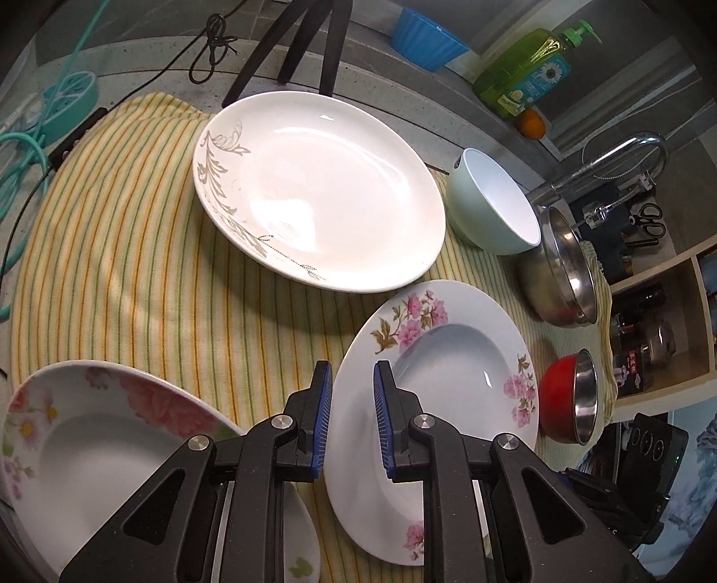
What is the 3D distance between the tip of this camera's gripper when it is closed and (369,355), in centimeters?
1.1

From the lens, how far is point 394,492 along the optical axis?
0.426 ft

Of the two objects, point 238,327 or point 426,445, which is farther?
point 238,327

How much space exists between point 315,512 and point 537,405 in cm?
19.9

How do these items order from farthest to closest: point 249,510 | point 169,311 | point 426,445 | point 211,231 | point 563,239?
point 563,239 → point 211,231 → point 169,311 → point 426,445 → point 249,510

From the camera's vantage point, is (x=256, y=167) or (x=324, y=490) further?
(x=256, y=167)

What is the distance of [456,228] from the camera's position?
0.232 metres

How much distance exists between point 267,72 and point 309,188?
216mm

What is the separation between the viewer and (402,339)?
0.494 ft

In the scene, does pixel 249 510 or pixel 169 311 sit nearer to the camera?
pixel 249 510

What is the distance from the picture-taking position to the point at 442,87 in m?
0.288

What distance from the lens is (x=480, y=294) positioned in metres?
0.192

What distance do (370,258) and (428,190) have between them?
7.9 centimetres

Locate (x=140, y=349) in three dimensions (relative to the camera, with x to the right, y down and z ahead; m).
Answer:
(-0.106, 0.026, 0.104)

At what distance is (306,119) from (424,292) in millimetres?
161

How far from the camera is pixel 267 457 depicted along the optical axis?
0.061 meters

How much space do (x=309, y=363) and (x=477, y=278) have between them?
169 mm

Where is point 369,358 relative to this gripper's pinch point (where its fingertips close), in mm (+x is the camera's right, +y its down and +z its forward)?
(8, -4, 6)

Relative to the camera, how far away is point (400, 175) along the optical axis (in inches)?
7.95

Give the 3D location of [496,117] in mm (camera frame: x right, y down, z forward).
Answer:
(239, -301, 342)

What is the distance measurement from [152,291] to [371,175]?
0.174 m

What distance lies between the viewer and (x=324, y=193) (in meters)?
0.184

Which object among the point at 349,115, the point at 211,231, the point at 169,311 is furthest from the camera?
the point at 349,115

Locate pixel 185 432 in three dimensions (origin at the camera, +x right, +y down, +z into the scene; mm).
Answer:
(-70, 56, 88)

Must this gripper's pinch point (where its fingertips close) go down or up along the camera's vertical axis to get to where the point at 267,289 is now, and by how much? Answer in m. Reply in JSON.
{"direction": "up", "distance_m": 0.039}

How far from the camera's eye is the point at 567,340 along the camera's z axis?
1.023 ft

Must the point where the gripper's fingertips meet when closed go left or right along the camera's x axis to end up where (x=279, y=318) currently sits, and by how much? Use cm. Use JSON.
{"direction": "left", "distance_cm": 3.9}
